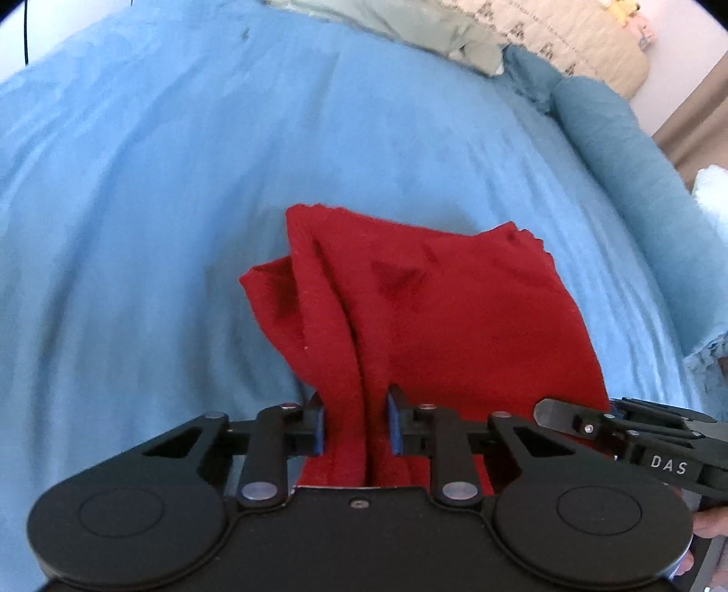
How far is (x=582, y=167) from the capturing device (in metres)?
0.610

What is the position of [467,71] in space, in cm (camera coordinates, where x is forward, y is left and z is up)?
(63.2, -25.2, 57.6)

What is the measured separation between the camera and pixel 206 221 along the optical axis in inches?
7.65

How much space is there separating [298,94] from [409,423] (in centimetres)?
34.8

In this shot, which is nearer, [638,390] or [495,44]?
[638,390]

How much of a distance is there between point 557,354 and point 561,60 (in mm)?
1417

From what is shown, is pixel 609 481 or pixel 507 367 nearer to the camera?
pixel 609 481

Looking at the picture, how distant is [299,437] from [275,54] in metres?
0.464

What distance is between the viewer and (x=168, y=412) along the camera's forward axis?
13.8 centimetres

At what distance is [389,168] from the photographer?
0.955ft

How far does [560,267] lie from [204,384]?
0.362m

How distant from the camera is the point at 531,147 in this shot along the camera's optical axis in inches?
19.76

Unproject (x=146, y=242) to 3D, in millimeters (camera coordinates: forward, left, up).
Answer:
(172, 130, 42)

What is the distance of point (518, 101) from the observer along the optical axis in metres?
0.677

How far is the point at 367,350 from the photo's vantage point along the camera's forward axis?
0.147 m

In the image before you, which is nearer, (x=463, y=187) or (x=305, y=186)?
(x=305, y=186)

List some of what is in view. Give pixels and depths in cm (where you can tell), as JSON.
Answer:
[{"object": "rolled blue bolster", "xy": [614, 150], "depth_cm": 54.9}, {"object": "pale pillow", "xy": [409, 27], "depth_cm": 57.9}, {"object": "blue bedsheet", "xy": [159, 181], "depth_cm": 19.3}, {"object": "patterned quilt", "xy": [568, 41]}, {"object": "small red garment", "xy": [432, 310]}]

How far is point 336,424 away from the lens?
13.2 cm
